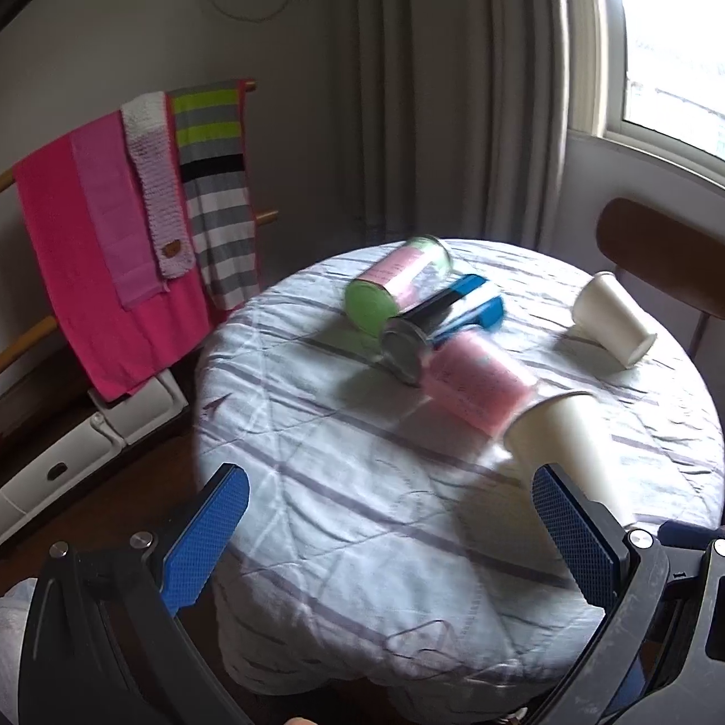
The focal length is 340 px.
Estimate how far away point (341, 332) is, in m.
0.343
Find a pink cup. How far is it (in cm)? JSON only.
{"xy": [468, 376], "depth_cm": 22.8}
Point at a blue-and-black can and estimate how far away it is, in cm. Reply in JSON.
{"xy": [472, 300], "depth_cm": 28.4}
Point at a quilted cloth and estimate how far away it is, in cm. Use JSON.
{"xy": [391, 552], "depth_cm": 18.1}
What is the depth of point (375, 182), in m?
1.135
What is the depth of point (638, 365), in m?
0.296
